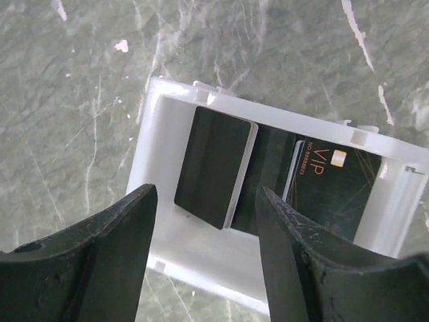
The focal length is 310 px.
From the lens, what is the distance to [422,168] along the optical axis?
18.9 cm

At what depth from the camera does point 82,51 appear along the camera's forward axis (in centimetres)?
28.9

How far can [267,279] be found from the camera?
4.47 inches

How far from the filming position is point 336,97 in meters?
0.235

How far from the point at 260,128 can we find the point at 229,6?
103mm

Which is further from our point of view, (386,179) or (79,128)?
(79,128)

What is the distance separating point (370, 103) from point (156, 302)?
25.6 centimetres

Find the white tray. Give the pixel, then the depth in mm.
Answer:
(153, 149), 195 mm

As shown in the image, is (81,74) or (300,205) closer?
(300,205)

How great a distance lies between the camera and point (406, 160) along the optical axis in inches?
6.88

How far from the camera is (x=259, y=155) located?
0.240 metres

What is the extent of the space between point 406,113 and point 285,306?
0.651 feet

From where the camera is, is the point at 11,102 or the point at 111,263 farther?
the point at 11,102

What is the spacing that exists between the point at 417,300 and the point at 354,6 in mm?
243

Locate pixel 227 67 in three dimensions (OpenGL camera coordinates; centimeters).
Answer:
(1.1, 7.7, -25.4)

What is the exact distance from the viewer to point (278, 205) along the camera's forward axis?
11.3 cm

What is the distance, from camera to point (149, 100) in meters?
0.190

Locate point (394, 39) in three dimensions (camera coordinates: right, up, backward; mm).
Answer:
(129, 87, -220)
